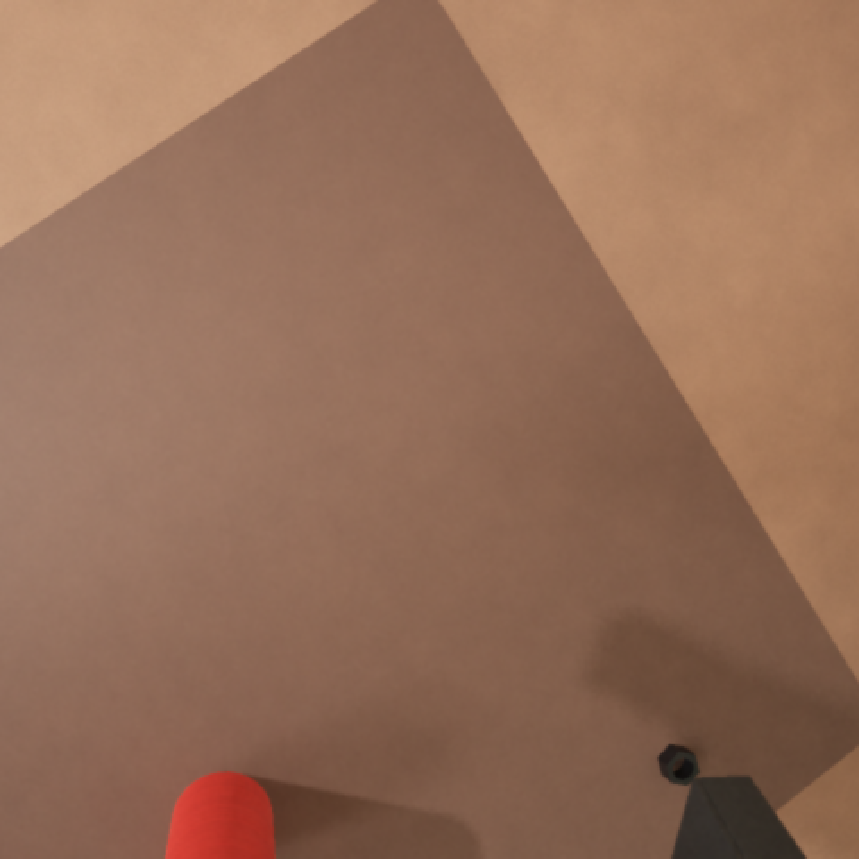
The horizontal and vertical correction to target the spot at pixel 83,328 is 8.3 cm left and 3.1 cm up.
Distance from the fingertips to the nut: 24.0 cm.
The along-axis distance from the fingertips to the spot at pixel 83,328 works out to 17.5 cm.
